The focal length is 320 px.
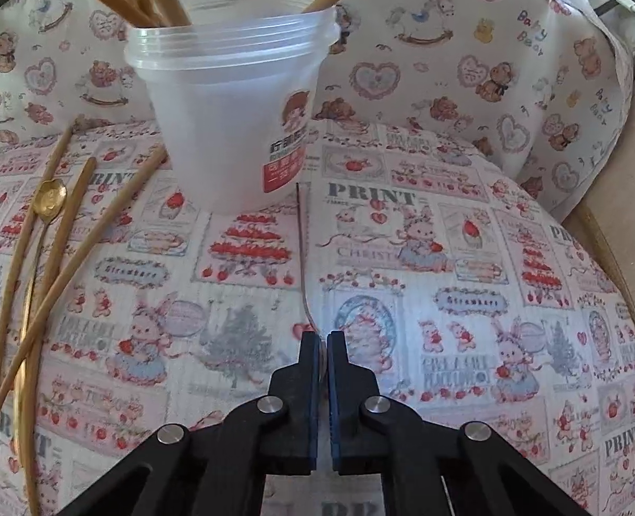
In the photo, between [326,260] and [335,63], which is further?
[335,63]

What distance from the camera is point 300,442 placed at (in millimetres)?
70

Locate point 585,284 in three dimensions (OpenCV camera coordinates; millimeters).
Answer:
(197, 20, 175)

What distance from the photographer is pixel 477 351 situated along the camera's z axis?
0.137 m

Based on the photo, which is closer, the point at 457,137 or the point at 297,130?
the point at 297,130

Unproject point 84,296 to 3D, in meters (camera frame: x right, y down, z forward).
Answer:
(-0.120, 0.019, 0.133)

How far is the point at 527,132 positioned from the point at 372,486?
25.6 centimetres

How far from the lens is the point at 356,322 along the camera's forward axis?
0.463 ft

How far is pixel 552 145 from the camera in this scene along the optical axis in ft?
0.766

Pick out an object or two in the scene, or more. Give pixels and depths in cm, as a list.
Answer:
- printed tablecloth (426, 271): 16.0 cm
- plastic cup (237, 113): 11.7 cm

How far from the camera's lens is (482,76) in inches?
7.46

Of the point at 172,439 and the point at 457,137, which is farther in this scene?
the point at 457,137

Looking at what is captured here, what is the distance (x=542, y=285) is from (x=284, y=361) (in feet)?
0.525

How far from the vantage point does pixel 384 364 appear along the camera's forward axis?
0.131 metres

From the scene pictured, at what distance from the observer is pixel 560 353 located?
0.139m

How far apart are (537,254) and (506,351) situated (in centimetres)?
8.4

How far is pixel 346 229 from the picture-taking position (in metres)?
0.171

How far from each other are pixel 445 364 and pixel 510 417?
4.4 cm
